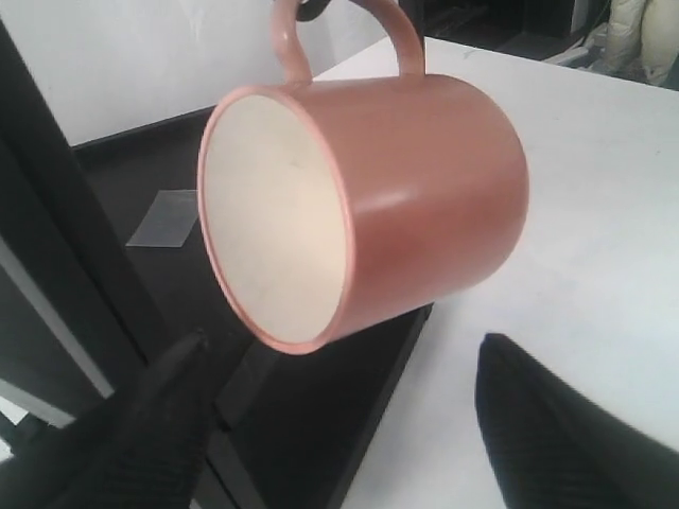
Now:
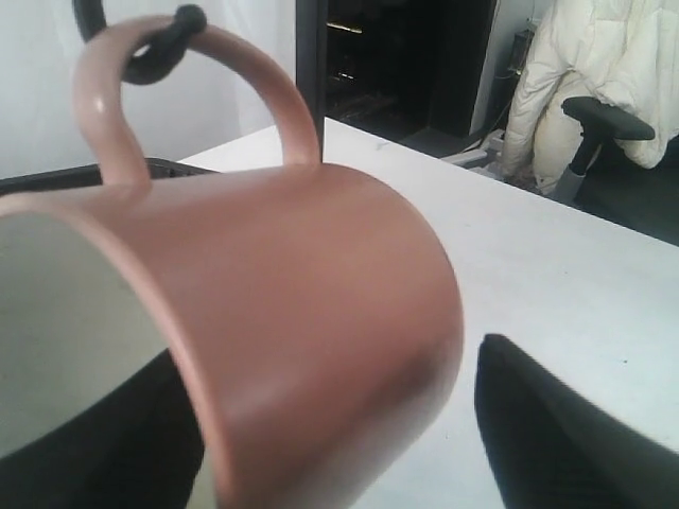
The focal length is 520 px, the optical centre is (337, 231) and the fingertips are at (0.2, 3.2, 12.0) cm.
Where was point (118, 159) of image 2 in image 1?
[294, 67]
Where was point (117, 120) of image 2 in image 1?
[295, 44]
